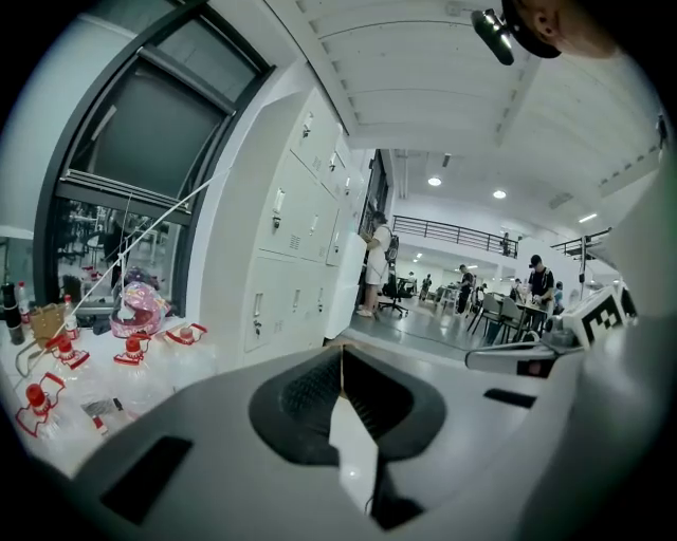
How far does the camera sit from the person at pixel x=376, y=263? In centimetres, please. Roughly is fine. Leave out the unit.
220
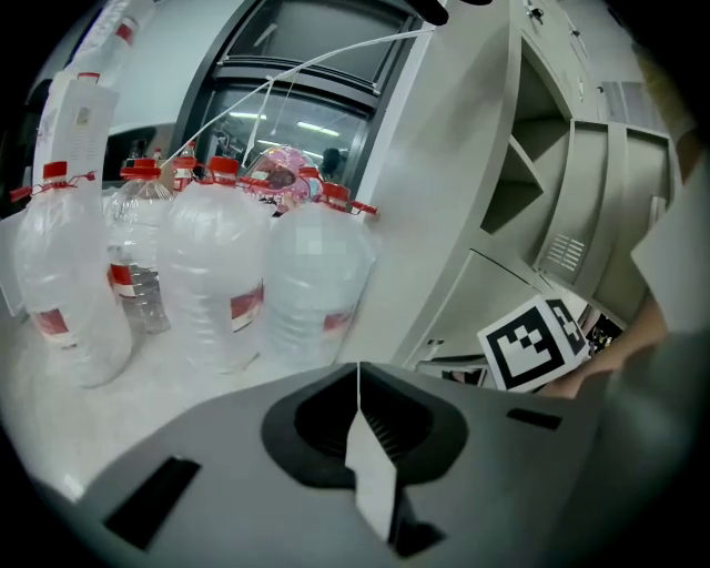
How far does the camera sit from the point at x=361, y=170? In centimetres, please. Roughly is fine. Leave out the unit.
71
